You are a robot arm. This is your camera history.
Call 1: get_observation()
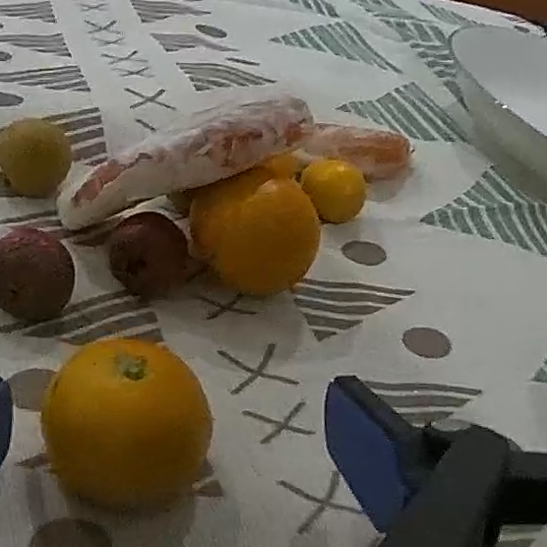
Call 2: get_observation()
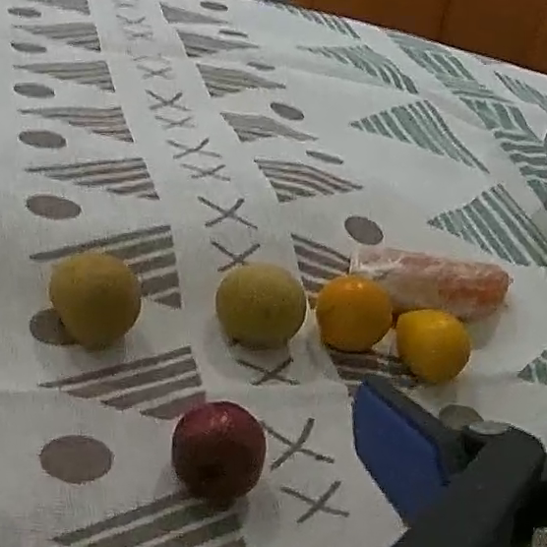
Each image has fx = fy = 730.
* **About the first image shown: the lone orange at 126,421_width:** 3.8 centimeters
